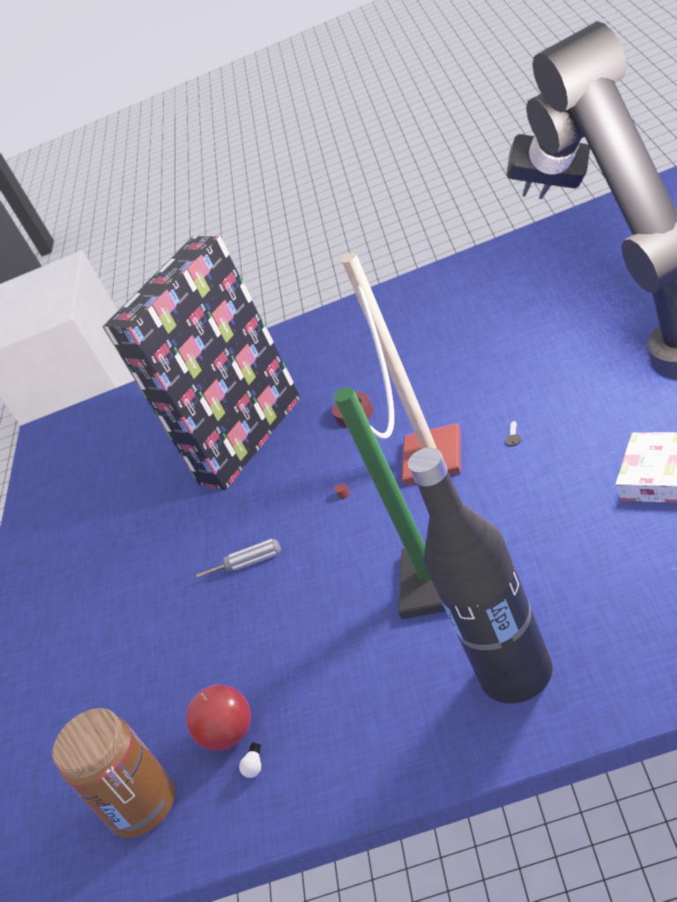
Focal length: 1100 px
- Depth to the bottle @ (x=479, y=588), please.
1: 1.5 ft
2: 3.2 ft
- 2
- Would you say the spot at (x=537, y=703) or the key @ (x=513, y=437) is farther from the camera?
1: the spot at (x=537, y=703)
2: the key @ (x=513, y=437)
- 2
- how far away is the jar @ (x=114, y=772) from the camera in this shot
1: 3.5 ft
2: 5.1 ft
- 1
- which is nearer, the spot at (x=647, y=130) or the spot at (x=184, y=351)
1: the spot at (x=184, y=351)
2: the spot at (x=647, y=130)
- 1
- Compare the depth of the spot at (x=208, y=716) and the box @ (x=204, y=360). Which is farther?
1: the box @ (x=204, y=360)
2: the spot at (x=208, y=716)
- 1
- Pick the nearer of the spot at (x=286, y=589) and the spot at (x=609, y=634).
1: the spot at (x=609, y=634)
2: the spot at (x=286, y=589)
- 1
- Can you measure the key @ (x=513, y=437) to the box @ (x=204, y=360)?
1: 0.4 ft
2: 0.7 ft
3: 2.6 ft
4: 1.4 ft
- 4
- Along the viewing direction, how far away is the spot at (x=56, y=579)?
1: 3.5 ft
2: 5.0 ft
- 2
